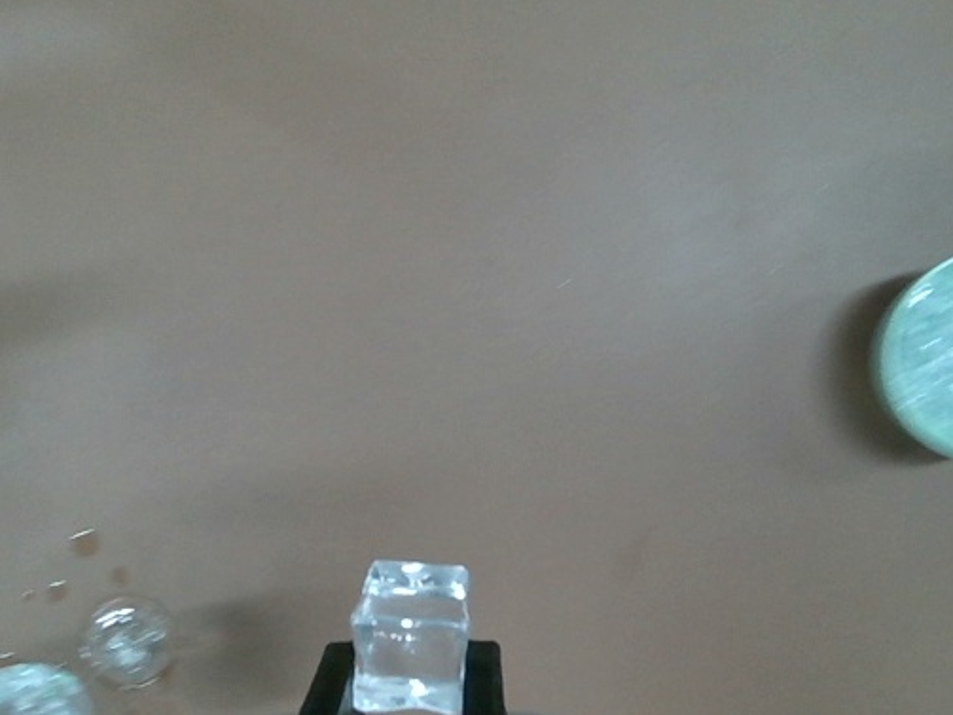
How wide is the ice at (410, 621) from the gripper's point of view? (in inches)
around 0.9 inches
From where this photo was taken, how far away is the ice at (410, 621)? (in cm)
around 15.4 centimeters
